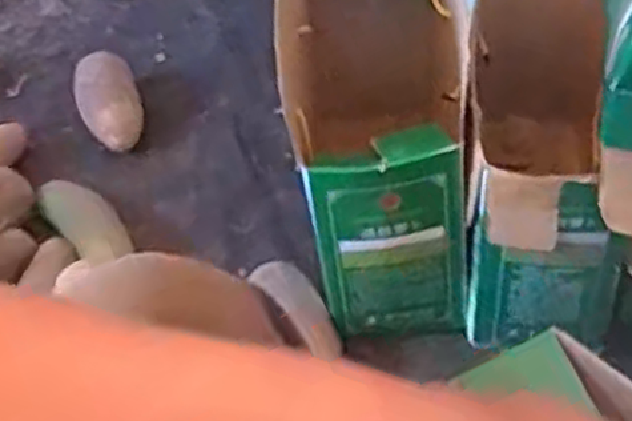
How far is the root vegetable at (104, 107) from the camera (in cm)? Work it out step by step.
Edges: (91, 53), (124, 153)
Real size ~ 14.1 cm
Size in the image = sqrt((124 - 91)**2 + (153 - 53)**2) = 105 px
Focal length ~ 900 px
Depth = focal length * real size / size in the image = 900 * 14.1 / 105 = 120.9 cm
